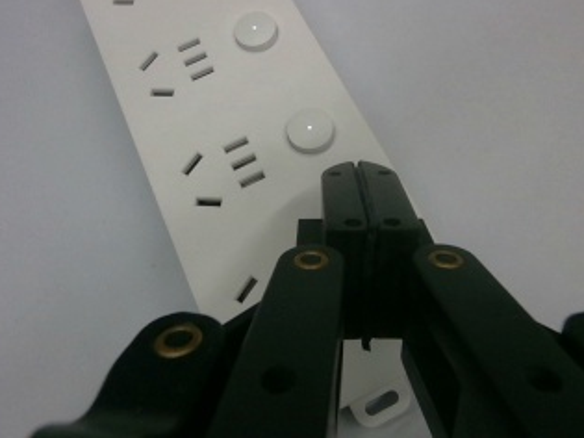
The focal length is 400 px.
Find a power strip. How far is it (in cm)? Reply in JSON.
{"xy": [245, 119], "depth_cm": 12.9}
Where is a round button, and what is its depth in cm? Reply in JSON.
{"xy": [254, 28], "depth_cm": 13.7}
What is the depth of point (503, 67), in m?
0.164
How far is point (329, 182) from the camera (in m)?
0.097
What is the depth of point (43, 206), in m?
0.154
